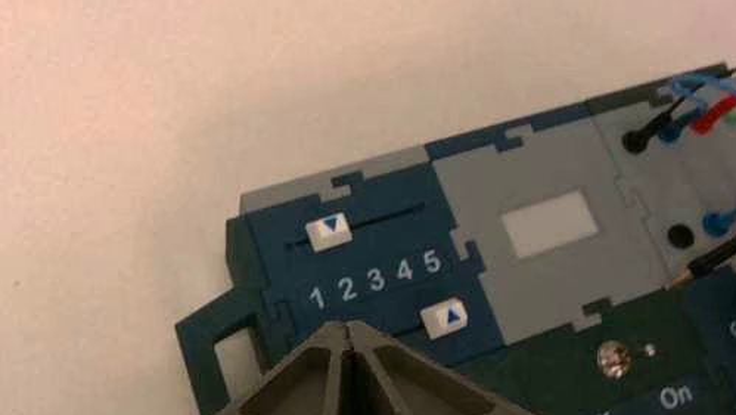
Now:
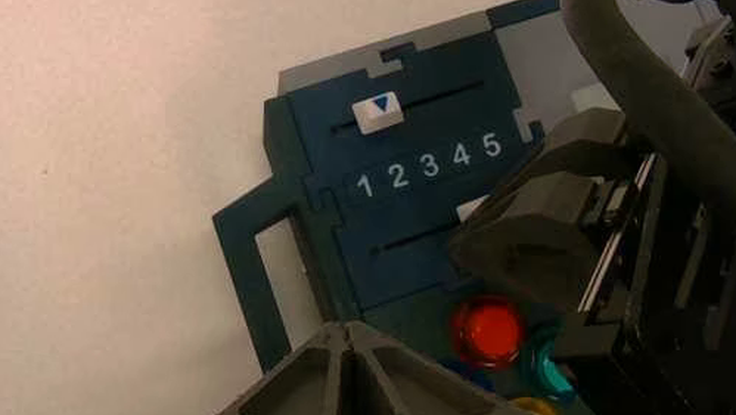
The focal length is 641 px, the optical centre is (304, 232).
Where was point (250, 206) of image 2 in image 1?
[211, 314]
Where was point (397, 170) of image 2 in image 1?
[346, 284]
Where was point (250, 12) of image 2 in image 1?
[216, 142]
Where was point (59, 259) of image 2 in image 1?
[23, 369]
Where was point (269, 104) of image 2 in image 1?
[230, 223]
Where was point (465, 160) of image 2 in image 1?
[408, 275]
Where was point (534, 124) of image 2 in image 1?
[469, 243]
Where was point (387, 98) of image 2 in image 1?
[336, 219]
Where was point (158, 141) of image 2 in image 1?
[127, 256]
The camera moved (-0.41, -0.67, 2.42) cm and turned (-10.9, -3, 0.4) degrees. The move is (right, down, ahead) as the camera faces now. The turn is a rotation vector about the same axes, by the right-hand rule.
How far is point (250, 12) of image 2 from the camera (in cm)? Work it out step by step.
Same point in image 1: (216, 142)
Lens distortion: small
With the camera's turn undone = (216, 142) rotated by (10.9, 3, -0.4) degrees = (246, 14)
Shift in x = 246 - 250 = -4 px, too small to triangulate
Depth by eye ≈ 36.7 cm
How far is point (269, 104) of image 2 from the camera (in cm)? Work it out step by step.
Same point in image 1: (230, 223)
Lens distortion: small
With the camera's turn undone = (230, 223) rotated by (10.9, 3, -0.4) degrees = (262, 100)
Shift in x = 262 - 269 = -7 px, too small to triangulate
Depth by eye ≈ 27.5 cm
